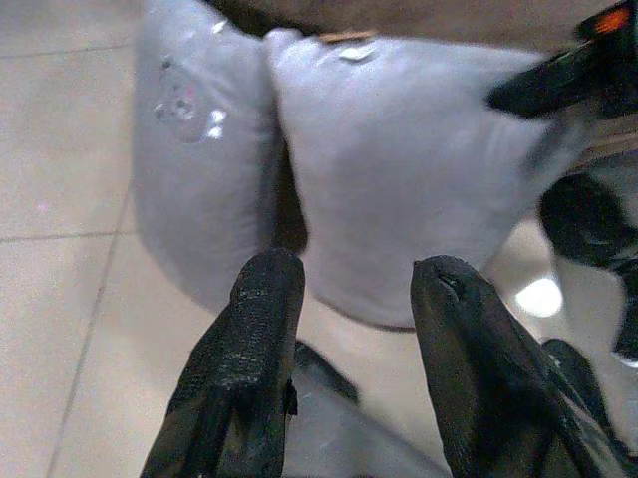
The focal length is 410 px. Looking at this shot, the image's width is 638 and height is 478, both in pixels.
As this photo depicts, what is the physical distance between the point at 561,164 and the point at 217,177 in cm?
32.5

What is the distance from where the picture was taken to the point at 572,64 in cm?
24.4

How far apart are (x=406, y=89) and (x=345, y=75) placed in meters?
0.051

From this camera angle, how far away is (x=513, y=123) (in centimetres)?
29.4

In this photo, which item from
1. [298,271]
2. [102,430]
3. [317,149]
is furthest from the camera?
[102,430]

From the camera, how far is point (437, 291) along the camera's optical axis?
0.082 meters

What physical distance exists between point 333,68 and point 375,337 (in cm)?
39.5

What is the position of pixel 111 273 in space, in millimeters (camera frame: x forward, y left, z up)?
(681, 362, -57)

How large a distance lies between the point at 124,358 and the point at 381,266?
0.425m

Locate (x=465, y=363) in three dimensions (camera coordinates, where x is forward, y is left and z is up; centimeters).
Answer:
(6.8, -2.3, -2.1)

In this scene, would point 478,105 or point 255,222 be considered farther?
point 255,222

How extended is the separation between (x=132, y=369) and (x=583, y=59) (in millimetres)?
645

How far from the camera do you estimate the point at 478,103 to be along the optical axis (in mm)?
296

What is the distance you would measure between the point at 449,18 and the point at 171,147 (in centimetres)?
30.3

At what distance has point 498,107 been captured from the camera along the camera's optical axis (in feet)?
0.959

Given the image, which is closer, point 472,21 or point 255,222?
point 472,21

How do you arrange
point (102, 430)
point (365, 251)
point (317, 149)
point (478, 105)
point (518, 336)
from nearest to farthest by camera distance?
1. point (518, 336)
2. point (478, 105)
3. point (317, 149)
4. point (365, 251)
5. point (102, 430)

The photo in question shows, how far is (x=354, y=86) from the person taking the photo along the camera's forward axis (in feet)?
1.063

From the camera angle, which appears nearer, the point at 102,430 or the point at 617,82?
the point at 617,82

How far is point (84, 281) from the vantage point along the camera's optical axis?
2.227 feet

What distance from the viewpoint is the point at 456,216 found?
36.2cm

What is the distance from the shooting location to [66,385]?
0.598 meters

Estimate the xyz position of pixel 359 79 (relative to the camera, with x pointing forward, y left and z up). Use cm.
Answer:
(32.2, -2.7, 12.7)
